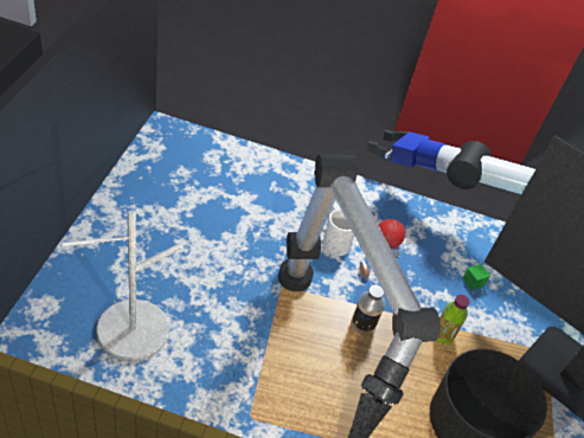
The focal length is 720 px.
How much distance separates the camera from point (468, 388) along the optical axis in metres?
1.493

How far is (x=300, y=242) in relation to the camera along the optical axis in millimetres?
1492

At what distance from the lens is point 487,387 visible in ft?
4.930

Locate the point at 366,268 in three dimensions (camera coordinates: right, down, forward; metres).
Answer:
(0.173, 0.114, 1.655)

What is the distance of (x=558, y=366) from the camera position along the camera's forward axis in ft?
5.127

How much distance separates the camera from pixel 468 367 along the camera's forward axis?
1474mm

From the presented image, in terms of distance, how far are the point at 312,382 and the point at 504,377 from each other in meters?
0.397

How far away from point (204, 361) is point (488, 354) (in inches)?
22.67

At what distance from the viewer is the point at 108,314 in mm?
1469

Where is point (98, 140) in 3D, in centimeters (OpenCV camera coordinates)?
(-44.0, -17.9, 163.3)

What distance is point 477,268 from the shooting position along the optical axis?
1686 millimetres

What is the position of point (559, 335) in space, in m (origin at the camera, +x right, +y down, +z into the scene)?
(0.608, 0.265, 1.623)

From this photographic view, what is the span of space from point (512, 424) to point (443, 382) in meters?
0.200

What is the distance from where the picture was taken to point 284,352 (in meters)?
1.489

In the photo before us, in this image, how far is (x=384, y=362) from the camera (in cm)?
119.9
